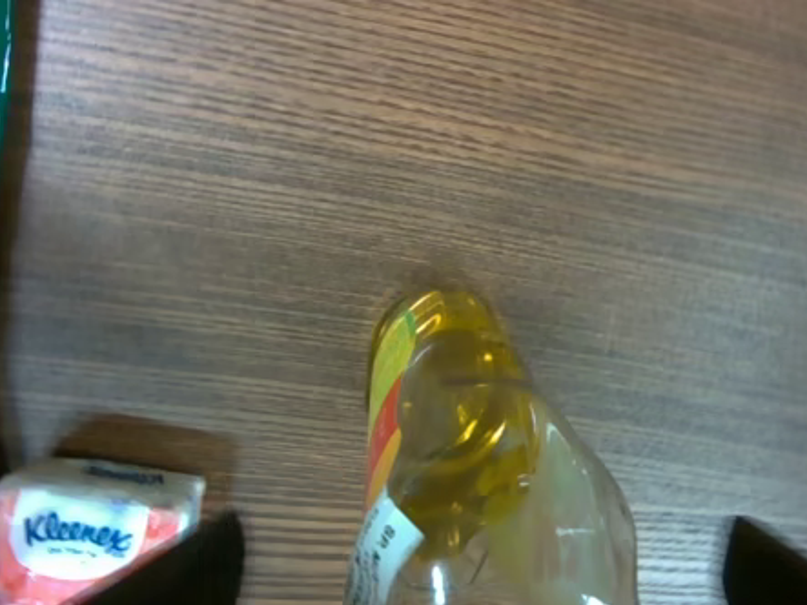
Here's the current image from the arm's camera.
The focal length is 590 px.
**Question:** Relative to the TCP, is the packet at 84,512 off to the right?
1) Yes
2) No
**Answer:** 2

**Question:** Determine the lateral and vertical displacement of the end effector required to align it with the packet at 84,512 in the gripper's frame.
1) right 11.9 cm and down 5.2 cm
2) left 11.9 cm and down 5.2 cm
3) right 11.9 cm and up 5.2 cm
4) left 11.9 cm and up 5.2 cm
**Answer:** 2

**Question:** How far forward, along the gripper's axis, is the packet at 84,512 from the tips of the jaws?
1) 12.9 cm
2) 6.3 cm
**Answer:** 2

